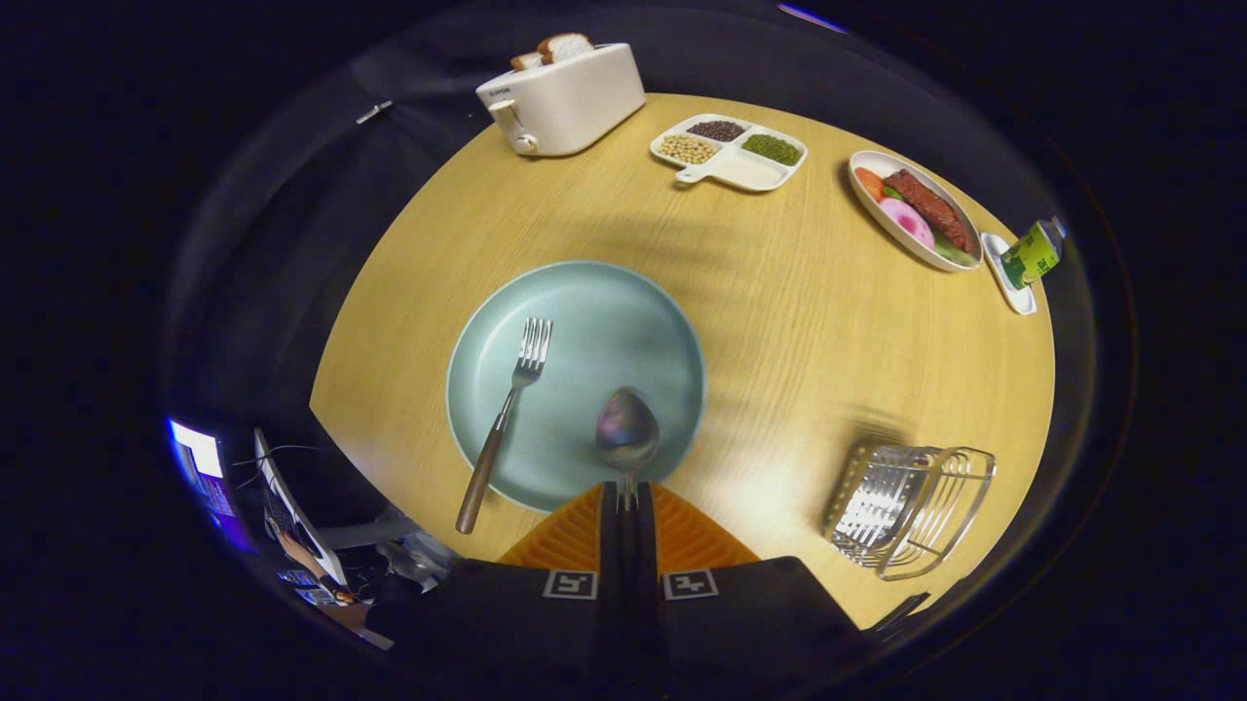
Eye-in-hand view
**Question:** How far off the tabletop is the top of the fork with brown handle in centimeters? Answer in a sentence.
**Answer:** It reaches 4.9 centimetres.

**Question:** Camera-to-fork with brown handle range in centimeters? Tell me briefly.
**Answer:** About 25.5 centimetres.

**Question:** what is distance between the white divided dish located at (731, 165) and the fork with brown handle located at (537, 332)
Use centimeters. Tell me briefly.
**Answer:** Best guess: 28.2 centimetres.

